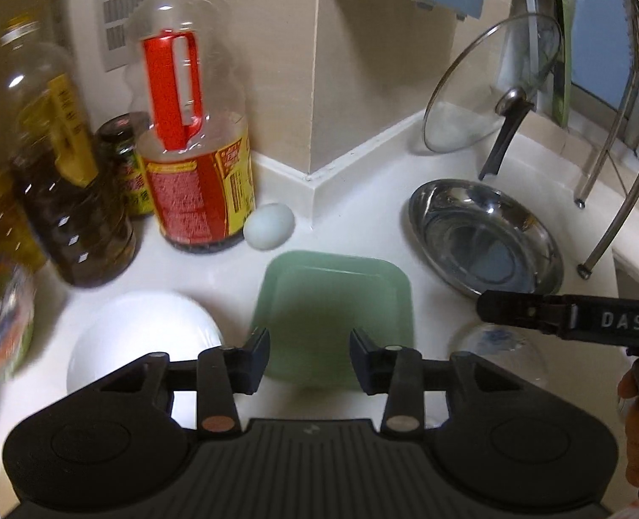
> Give me the range from the camera to the white bowl at 146,328.
0.202 metres.
> Please tell me the depth of the blue flower at 501,345 as seen from the camera.
0.254 metres.
> Tell me the distance from the viewpoint to the pale egg at 270,231.
0.310 metres.
> At what distance from the camera does the steel dish at 484,243 appear?
0.359 metres.
> what is distance of the spot at 196,290 to the camera
0.289 metres.
> What is the direct line distance between the pale egg at 270,231 and the blue flower at 501,345?
0.253 metres.
> The green square plate at 331,311 is less than 0.1 metres from camera, true?
No.
> What's the distance from my viewpoint to the white counter at 361,201?
0.399 metres.
